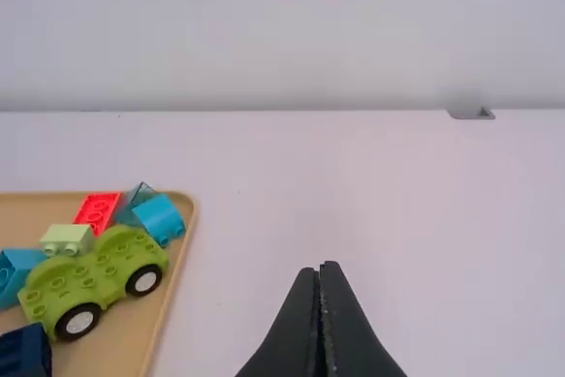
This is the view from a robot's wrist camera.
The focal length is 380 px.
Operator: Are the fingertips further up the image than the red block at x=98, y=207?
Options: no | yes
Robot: no
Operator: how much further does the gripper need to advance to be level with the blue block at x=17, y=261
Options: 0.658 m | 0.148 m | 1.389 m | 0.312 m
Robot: 0.148 m
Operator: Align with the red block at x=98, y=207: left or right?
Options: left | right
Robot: left
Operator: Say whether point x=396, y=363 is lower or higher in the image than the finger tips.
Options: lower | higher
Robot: lower
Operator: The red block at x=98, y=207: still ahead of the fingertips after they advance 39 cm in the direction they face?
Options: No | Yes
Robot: No
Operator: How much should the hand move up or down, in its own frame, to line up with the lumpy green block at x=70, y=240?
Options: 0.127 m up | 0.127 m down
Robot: 0.127 m down
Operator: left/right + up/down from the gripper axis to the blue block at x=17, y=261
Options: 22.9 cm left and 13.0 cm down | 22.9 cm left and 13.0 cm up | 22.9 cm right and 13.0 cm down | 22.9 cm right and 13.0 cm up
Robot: 22.9 cm left and 13.0 cm down
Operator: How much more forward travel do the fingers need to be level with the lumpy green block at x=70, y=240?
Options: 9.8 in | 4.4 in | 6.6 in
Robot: 6.6 in
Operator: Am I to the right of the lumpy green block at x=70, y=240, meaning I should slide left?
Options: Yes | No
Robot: Yes
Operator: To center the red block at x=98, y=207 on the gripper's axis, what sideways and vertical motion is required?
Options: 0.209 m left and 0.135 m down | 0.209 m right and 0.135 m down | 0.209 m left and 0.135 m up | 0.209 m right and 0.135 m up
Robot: 0.209 m left and 0.135 m down
